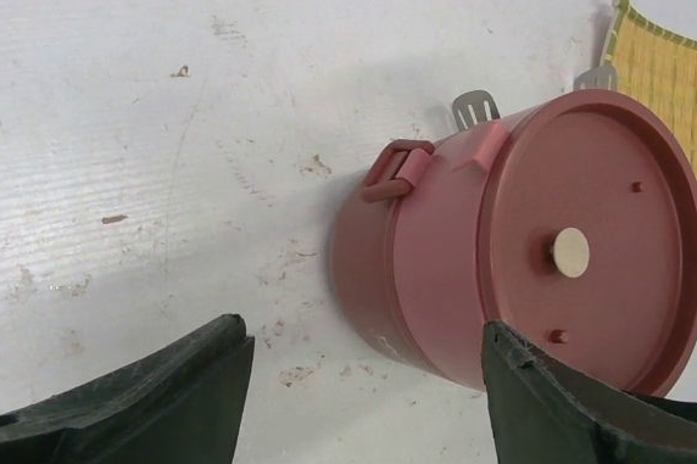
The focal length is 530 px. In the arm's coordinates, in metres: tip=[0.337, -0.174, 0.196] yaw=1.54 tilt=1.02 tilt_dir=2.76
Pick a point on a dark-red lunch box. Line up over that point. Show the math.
Dark-red lunch box: at (502, 249)
Going straight down, the gripper lands at: (219, 305)
Gap right in the image ≈ 0.070 m
Gap up in the image ≈ 0.026 m
Image right, in the arm's axes = (cos(yaw), sin(yaw)) = (cos(1.54), sin(1.54)) = (0.031, 1.000)
Image up, in the arm's axes = (-sin(yaw), cos(yaw)) = (-1.000, 0.031)
Move = gap right * image right + gap up * image up = 0.070 * (0.031, 1.000) + 0.026 * (-1.000, 0.031) = (-0.024, 0.071) m
Target = tip + move = (0.337, -0.174) + (-0.024, 0.071) = (0.313, -0.103) m
Distance to move = sqrt((-0.024)^2 + 0.071^2) = 0.075 m
Lined up before moving (within 0.02 m)? 0.075 >= 0.02, so no
